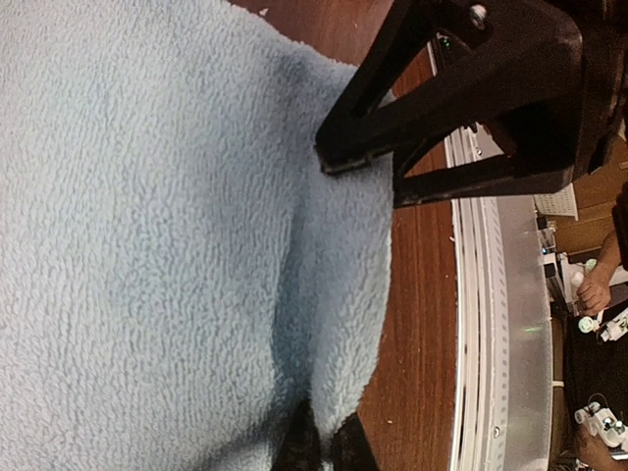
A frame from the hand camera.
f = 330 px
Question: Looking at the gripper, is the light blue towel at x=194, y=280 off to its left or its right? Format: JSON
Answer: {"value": "left"}

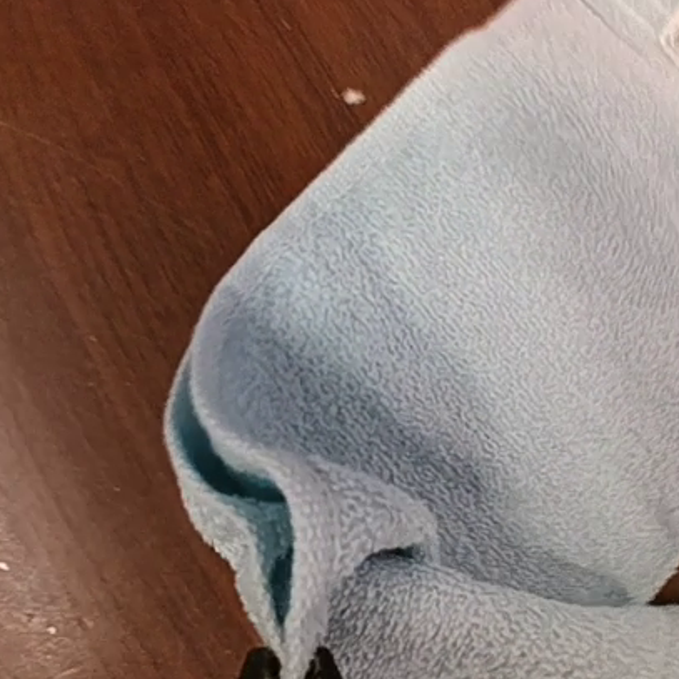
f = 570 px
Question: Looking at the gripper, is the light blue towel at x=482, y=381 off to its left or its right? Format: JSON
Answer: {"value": "right"}

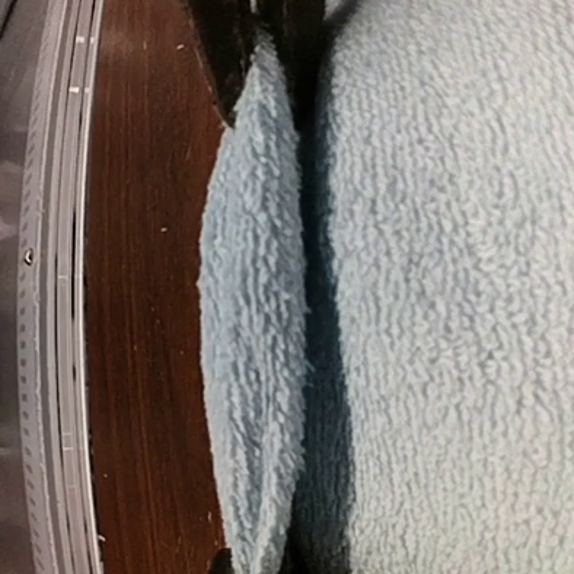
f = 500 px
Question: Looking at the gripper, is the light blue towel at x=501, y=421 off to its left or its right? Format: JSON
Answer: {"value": "right"}

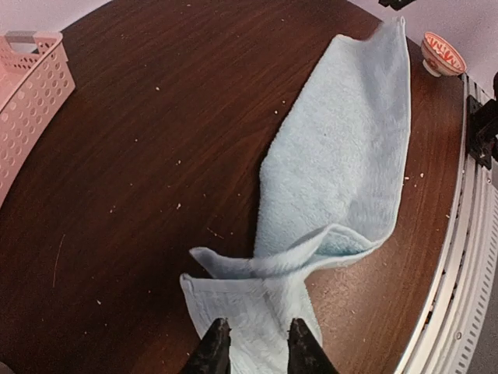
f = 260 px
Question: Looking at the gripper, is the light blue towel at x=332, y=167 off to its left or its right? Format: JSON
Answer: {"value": "right"}

